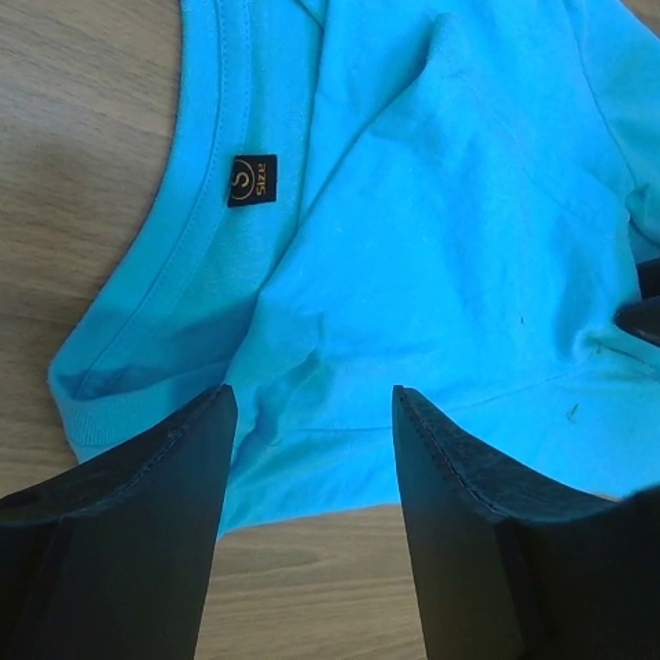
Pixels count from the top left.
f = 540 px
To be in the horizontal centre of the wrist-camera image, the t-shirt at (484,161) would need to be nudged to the left.
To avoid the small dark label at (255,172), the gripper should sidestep right.
